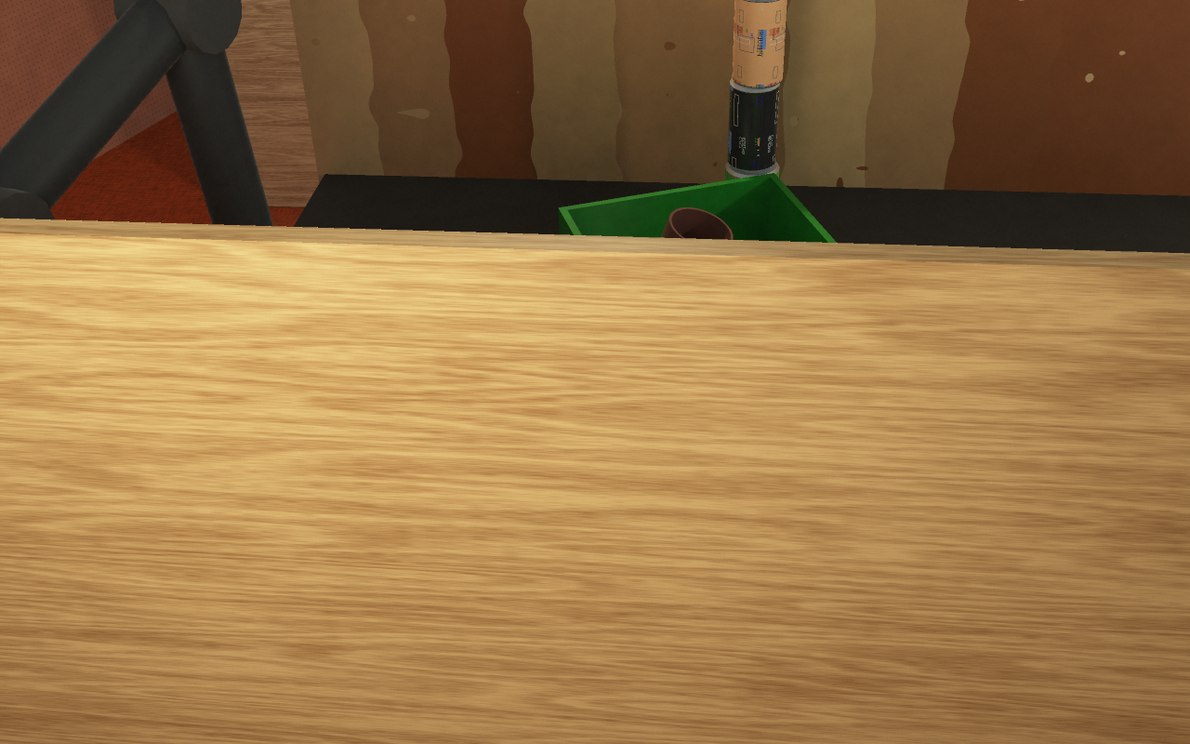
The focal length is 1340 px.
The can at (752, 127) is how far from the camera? 1.78 meters
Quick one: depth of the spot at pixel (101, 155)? 3.87 meters
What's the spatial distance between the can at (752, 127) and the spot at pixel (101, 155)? 2.67 meters
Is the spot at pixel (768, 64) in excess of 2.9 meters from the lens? no
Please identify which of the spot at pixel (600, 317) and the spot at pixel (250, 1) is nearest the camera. the spot at pixel (600, 317)
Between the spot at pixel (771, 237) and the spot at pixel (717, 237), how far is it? 0.23 meters
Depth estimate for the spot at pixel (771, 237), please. 1.83 meters
